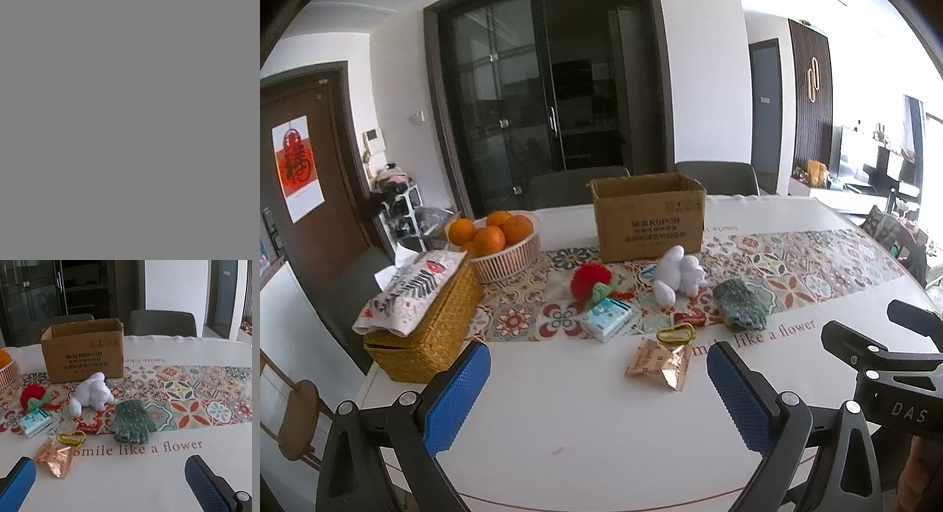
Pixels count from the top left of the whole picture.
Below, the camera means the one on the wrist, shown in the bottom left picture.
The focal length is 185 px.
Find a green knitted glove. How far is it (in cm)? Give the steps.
Location: (131, 421)
Edge pixels: (113, 419), (154, 423)
Apparent span = sqrt((154 - 113)^2 + (423 - 419)^2) = 41 px
Physical span ≈ 9.1 cm
Distance = focal length * physical span / apparent span = 185 * 9.1 / 41 = 41.1 cm
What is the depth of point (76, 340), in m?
0.472
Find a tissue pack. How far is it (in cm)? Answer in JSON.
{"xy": [35, 425], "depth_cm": 40.0}
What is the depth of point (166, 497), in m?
0.284
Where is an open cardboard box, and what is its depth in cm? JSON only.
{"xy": [83, 351], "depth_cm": 49.6}
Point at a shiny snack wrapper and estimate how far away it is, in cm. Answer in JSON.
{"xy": [55, 457], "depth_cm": 32.8}
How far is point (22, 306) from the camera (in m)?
1.517
